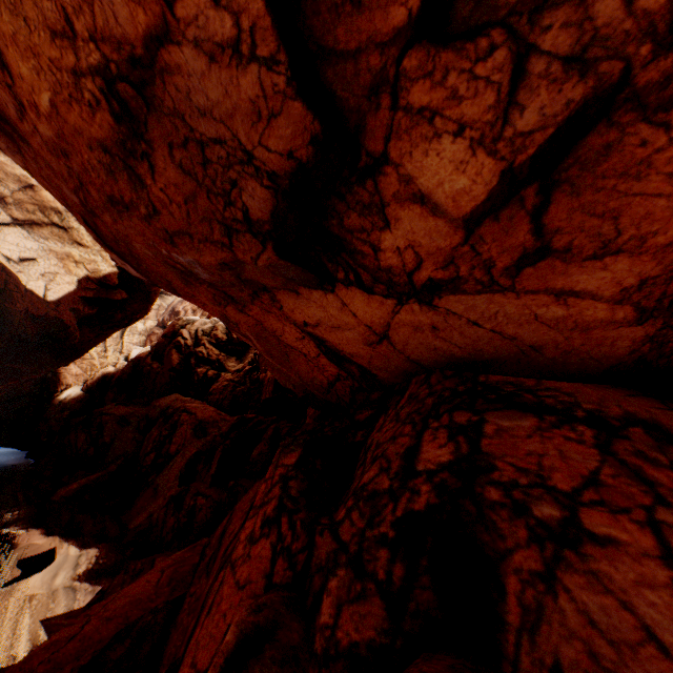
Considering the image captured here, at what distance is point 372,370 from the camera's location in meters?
8.96

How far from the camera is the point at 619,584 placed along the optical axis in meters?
2.77

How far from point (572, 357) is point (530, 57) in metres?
4.26

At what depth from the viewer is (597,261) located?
4.56m

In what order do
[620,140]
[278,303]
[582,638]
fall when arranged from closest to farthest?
[582,638]
[620,140]
[278,303]

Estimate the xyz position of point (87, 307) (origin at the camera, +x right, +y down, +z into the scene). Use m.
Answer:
(-17.40, -2.02, 23.55)

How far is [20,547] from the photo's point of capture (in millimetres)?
17375

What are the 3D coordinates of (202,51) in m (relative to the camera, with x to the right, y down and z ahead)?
(-1.86, -3.97, 4.68)

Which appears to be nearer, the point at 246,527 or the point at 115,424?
the point at 246,527

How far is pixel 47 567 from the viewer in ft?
51.8

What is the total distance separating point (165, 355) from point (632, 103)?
40.7 m

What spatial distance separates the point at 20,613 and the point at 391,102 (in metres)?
20.1

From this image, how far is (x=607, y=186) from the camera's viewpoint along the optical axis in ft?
13.3

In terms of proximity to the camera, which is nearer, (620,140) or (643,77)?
(643,77)

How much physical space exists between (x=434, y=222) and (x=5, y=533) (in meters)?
27.2

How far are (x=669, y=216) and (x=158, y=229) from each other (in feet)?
29.3

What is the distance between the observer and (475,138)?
4.11 m

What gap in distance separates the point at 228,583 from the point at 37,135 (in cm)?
988

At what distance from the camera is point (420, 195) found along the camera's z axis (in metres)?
4.95

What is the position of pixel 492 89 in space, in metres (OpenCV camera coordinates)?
(1.77, -2.80, 3.82)

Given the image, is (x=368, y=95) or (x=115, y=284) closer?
(x=368, y=95)

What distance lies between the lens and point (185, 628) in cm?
720

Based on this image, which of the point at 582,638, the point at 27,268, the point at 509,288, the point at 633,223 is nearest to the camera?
the point at 582,638
